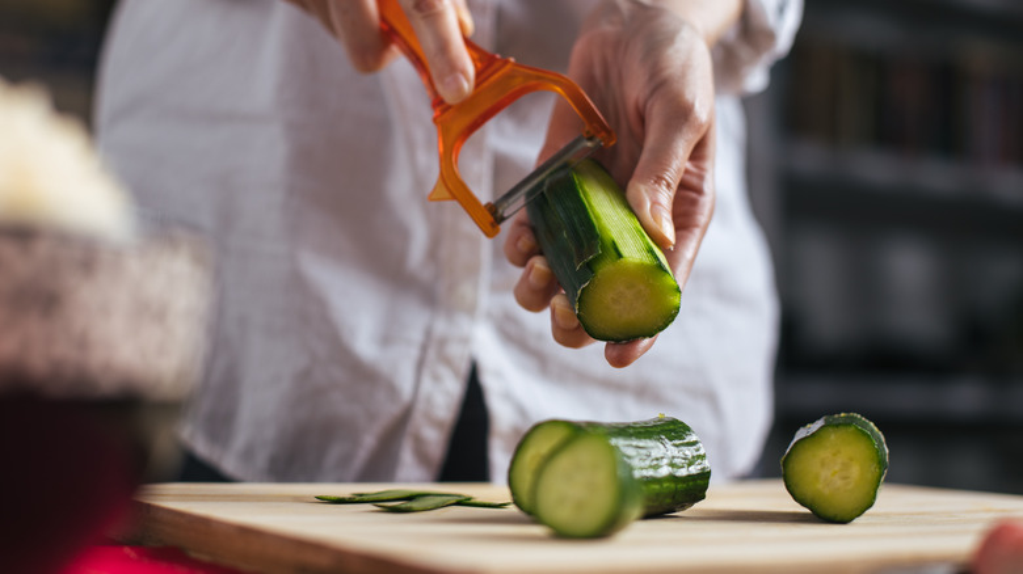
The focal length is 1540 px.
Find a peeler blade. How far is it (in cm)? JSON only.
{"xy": [541, 177], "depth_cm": 65.3}
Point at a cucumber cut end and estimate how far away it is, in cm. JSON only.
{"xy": [586, 490], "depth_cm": 50.2}
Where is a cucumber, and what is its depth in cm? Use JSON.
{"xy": [606, 473], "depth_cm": 50.4}
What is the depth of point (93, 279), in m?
0.41
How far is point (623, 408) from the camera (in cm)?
81.4
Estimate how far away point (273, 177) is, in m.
0.79
